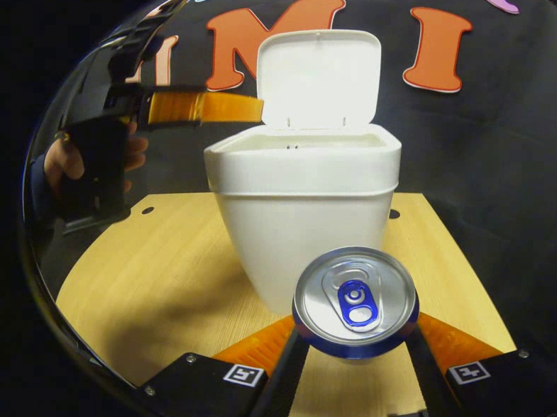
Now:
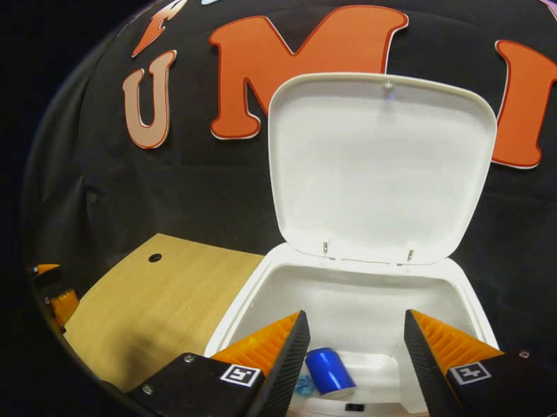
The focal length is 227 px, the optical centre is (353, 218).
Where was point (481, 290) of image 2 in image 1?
[440, 208]
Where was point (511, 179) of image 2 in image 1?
[437, 100]
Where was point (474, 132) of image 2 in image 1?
[368, 51]
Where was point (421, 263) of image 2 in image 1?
[353, 128]
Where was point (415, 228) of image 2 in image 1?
[343, 104]
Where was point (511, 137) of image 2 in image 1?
[430, 70]
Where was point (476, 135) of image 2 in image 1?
[369, 52]
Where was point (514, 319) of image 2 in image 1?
[476, 236]
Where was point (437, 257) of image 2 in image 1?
[363, 123]
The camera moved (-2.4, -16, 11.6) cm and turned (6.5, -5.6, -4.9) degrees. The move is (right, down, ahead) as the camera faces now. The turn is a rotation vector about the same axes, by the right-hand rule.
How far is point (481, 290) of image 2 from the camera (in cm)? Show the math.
Match in image 1: (440, 208)
Lens distortion: too large to triangulate
Depth ~ 52.4 cm
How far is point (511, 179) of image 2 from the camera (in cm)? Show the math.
Match in image 1: (437, 100)
Lens distortion: too large to triangulate
Depth ~ 34.6 cm
